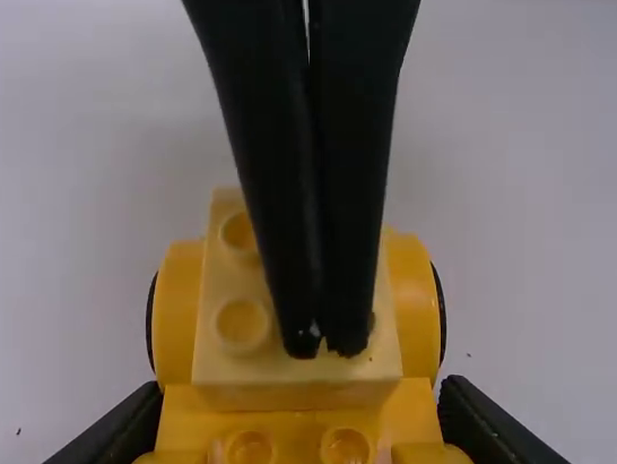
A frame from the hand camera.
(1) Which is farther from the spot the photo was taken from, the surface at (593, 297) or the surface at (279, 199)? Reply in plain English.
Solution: The surface at (593, 297) is more distant.
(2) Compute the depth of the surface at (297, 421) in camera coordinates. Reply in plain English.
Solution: Approximately 7.3 centimeters.
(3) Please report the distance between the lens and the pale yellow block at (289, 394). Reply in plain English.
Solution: Its depth is about 7.0 centimeters.
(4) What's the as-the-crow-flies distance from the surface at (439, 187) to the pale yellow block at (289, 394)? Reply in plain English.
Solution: I'd say 10.4 centimeters.
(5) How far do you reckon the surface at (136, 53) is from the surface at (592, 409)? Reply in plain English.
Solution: Around 22.4 centimeters, point to point.
